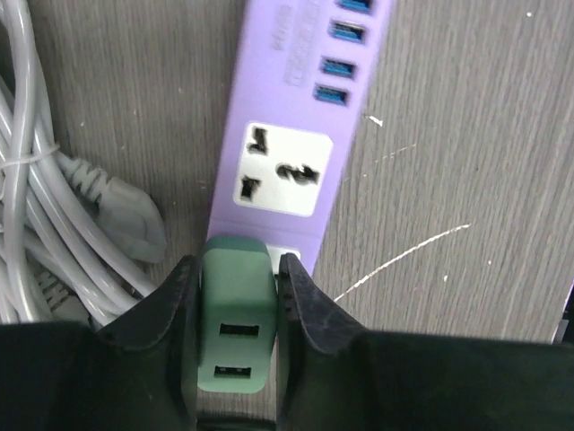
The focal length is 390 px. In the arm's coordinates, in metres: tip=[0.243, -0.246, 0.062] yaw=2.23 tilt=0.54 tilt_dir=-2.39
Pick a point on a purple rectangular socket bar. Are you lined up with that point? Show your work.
Purple rectangular socket bar: at (310, 39)
Going straight down, the gripper lands at: (236, 264)
Offset right in the image ~ 0.025 m
Offset up in the image ~ 0.080 m
Image right, in the arm's axes = (cos(yaw), sin(yaw)) = (cos(2.23), sin(2.23)) = (-0.612, 0.790)
Image up, in the arm's axes = (-sin(yaw), cos(yaw)) = (-0.790, -0.612)
Move = offset right * image right + offset up * image up = 0.025 * (-0.612, 0.790) + 0.080 * (-0.790, -0.612) = (-0.079, -0.029) m
Target = tip + move = (0.243, -0.246) + (-0.079, -0.029) = (0.164, -0.275) m
Length of the move = sqrt((-0.079)**2 + (-0.029)**2) = 0.084 m
Lined up (within 0.02 m)? 0.084 >= 0.02, so no
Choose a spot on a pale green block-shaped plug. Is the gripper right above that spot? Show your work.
Pale green block-shaped plug: at (239, 294)
Going straight down, the gripper lands at: (236, 264)
Offset right in the image ~ 0.003 m
Offset up in the image ~ 0.005 m (as if seen from straight overhead; perspective puts the point's pixel below the landing spot)
Image right, in the arm's axes = (cos(yaw), sin(yaw)) = (cos(2.23), sin(2.23)) = (-0.612, 0.790)
Image up, in the arm's axes = (-sin(yaw), cos(yaw)) = (-0.790, -0.612)
Move = offset right * image right + offset up * image up = 0.003 * (-0.612, 0.790) + 0.005 * (-0.790, -0.612) = (-0.006, -0.001) m
Target = tip + move = (0.243, -0.246) + (-0.006, -0.001) = (0.237, -0.247) m
Length of the move = sqrt((-0.006)**2 + (-0.001)**2) = 0.006 m
Lined up (within 0.02 m)? 0.006 < 0.02, so yes
